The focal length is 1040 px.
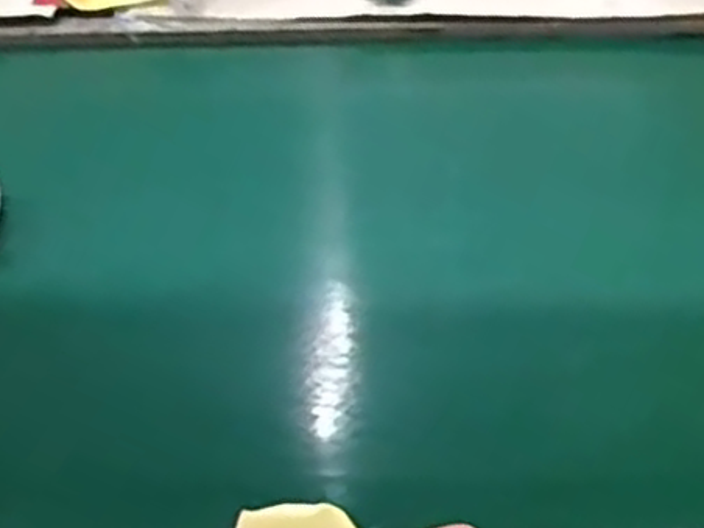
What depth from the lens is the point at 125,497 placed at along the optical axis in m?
0.553

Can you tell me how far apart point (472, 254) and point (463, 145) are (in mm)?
76

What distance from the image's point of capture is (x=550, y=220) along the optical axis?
0.671 m

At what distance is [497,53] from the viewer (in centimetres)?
73.2

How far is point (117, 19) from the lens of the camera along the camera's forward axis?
0.821m

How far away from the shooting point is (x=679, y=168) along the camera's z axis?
692 millimetres

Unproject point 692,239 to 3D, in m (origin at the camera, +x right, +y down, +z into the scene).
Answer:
(0.230, -0.017, 0.681)

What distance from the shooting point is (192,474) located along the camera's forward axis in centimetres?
55.8

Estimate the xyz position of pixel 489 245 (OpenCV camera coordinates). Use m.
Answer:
(0.090, -0.011, 0.658)

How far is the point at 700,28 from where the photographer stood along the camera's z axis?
734 millimetres

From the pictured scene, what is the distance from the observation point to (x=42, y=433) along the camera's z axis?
588 millimetres

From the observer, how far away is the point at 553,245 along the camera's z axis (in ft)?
2.183

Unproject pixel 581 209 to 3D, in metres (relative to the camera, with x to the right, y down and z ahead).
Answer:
(0.153, -0.035, 0.677)
